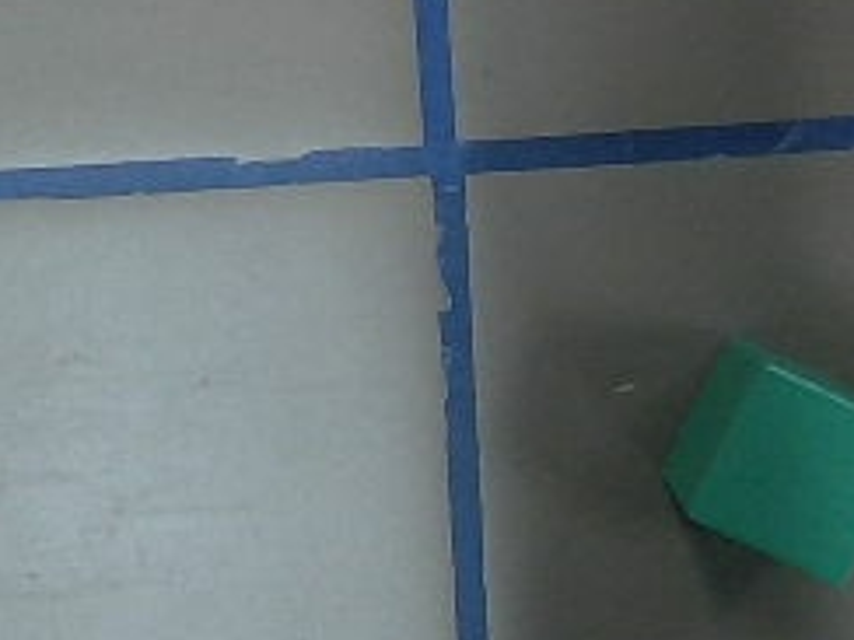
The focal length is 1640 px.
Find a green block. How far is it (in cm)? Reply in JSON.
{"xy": [789, 463], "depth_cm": 47.0}
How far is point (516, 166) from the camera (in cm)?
49.8
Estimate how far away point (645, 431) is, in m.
0.515
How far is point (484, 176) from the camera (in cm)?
49.9
